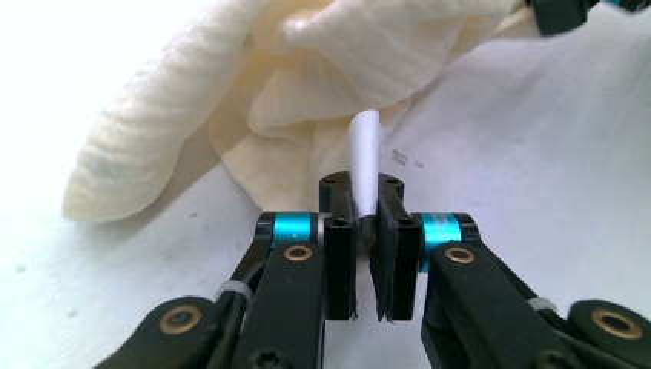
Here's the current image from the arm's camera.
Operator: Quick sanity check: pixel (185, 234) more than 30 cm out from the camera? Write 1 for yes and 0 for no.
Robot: 0
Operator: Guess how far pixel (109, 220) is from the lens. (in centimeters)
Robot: Pixel (109, 220) lies at roughly 13.2 cm from the camera.
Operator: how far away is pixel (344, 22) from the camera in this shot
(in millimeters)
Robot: Pixel (344, 22) appears at a camera distance of 96 mm.
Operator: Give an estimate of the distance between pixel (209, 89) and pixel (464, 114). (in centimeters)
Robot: Measured in 3D, the distance from pixel (209, 89) to pixel (464, 114) is 12.5 cm.
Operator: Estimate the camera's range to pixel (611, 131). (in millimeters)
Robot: The distance from the camera to pixel (611, 131) is 167 mm.
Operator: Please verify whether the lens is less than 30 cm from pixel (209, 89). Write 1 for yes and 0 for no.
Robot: 1
